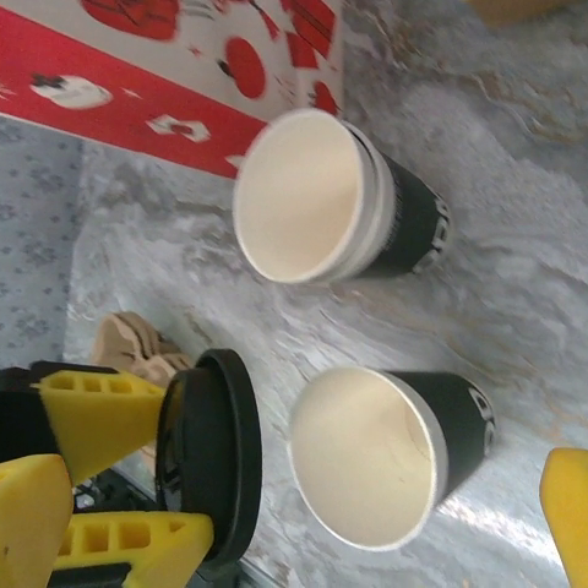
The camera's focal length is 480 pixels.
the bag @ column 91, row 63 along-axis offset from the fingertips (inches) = 7.8
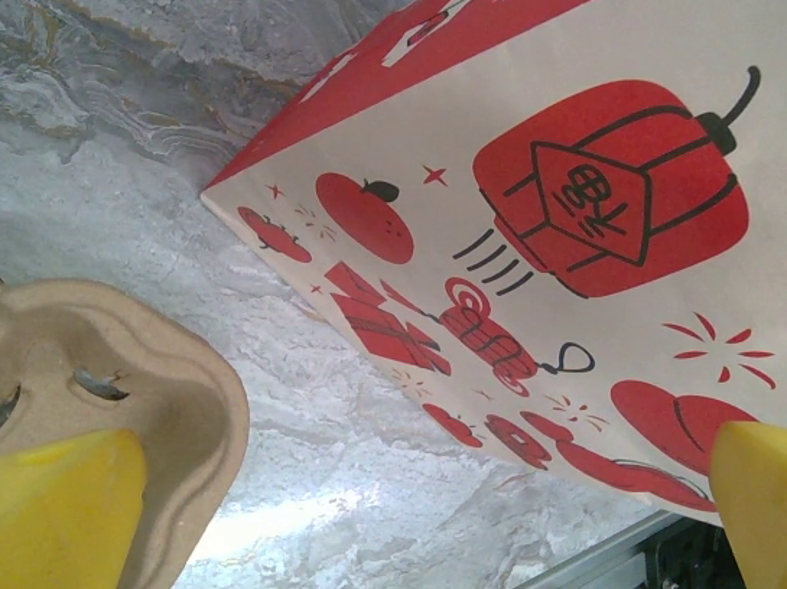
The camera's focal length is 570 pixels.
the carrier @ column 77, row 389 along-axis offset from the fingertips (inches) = 4.0
